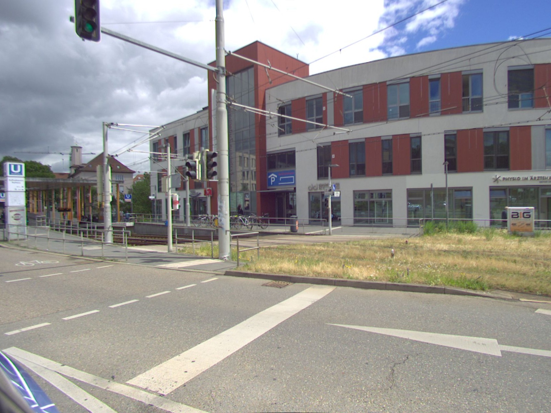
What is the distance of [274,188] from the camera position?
3133 centimetres

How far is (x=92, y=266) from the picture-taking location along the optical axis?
10.2 metres

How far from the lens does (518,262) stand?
29.2ft

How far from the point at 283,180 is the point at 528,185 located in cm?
1827

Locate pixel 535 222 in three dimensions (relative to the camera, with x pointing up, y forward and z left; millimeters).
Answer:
(-745, 16111, -12662)

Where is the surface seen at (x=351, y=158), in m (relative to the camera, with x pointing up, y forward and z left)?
(3.70, 26.61, -5.98)

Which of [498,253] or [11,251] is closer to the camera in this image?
[498,253]

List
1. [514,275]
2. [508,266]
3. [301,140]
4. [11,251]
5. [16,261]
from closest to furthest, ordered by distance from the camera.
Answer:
[514,275]
[508,266]
[16,261]
[11,251]
[301,140]

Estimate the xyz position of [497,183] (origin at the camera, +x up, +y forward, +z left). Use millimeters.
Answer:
(1495, 22568, -15060)

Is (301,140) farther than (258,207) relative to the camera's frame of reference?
No

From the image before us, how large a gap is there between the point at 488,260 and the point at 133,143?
20.2 m

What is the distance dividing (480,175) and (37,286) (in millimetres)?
24751

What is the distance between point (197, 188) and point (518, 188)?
31319 mm

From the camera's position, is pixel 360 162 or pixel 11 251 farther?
pixel 360 162

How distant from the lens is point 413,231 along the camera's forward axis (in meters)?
22.6

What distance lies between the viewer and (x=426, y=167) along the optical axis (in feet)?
79.0

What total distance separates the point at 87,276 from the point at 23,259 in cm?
563

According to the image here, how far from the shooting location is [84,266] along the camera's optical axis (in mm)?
10332

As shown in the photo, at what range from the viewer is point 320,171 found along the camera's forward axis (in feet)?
92.9

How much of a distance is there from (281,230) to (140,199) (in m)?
51.3

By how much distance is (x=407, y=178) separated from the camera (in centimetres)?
2459

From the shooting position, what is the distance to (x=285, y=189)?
30.6 metres

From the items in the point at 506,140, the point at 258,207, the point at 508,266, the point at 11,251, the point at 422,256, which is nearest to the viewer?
the point at 508,266
